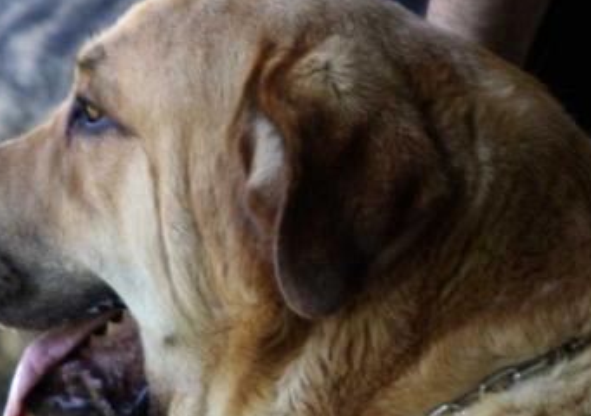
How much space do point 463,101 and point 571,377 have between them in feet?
1.29

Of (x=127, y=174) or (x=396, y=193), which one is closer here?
(x=396, y=193)

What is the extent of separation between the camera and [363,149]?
1.64 m

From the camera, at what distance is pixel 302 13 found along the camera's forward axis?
1837 mm

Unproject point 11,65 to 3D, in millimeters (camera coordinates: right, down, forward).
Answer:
(-769, -386, 3667)

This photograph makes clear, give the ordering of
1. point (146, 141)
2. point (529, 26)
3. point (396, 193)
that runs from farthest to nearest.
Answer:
point (529, 26)
point (146, 141)
point (396, 193)

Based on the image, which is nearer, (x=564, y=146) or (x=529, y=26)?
(x=564, y=146)

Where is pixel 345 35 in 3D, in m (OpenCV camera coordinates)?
(0.07, -0.23, 1.79)

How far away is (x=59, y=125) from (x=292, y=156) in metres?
0.58

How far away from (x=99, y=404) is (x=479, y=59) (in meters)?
0.79

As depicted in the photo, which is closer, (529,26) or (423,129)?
(423,129)

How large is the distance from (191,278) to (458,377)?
43 cm

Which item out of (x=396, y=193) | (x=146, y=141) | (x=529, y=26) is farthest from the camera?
(x=529, y=26)

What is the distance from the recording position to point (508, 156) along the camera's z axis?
1703mm

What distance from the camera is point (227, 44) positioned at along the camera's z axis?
1.87 meters

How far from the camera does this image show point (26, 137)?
2.19m

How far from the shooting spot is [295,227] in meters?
1.62

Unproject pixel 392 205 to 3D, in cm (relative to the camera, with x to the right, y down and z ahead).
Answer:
(12, 0, 162)

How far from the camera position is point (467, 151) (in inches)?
67.0

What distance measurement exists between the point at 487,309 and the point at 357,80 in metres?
0.34

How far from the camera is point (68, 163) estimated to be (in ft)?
6.68

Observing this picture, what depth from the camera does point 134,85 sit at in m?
1.94

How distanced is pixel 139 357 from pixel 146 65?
0.47m
